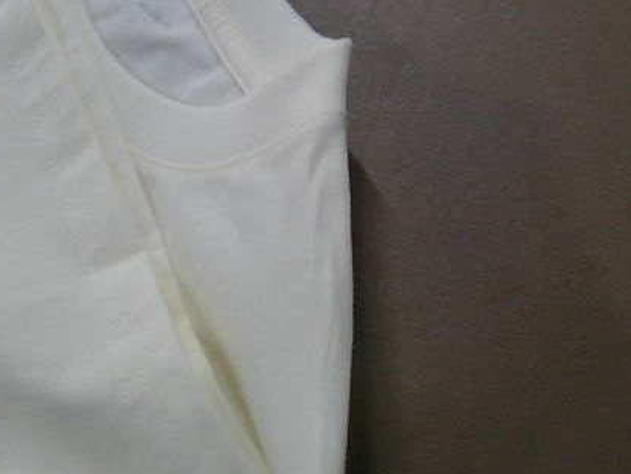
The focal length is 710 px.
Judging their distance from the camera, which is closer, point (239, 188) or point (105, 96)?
point (239, 188)

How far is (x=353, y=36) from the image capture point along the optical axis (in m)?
0.25

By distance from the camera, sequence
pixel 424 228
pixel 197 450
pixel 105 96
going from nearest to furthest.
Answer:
1. pixel 197 450
2. pixel 424 228
3. pixel 105 96

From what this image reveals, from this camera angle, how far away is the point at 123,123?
0.25 meters

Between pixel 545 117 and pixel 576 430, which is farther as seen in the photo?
pixel 545 117

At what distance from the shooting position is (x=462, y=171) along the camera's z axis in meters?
0.23

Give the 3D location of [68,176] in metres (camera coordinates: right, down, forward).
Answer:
(-0.088, -0.022, 0.247)

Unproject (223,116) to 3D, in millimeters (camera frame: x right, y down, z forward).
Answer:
(-32, -42, 244)

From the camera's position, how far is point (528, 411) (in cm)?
21.1

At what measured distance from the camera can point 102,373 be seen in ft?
0.73

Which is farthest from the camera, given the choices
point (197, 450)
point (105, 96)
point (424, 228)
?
point (105, 96)

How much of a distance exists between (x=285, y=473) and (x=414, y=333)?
2.41 inches

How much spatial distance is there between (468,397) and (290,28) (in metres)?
0.14

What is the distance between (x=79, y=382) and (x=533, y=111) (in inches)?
6.68

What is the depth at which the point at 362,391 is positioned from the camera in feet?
0.71

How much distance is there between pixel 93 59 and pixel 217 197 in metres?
0.08

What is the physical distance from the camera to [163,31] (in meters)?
0.26

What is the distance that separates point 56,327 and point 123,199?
4.9 centimetres

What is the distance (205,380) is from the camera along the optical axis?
8.39 inches

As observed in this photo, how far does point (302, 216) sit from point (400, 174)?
1.47 inches

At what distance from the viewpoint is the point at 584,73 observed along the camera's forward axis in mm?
235

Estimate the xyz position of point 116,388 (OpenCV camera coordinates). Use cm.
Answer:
(-6.2, 4.8, 21.9)

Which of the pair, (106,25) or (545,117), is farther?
(106,25)
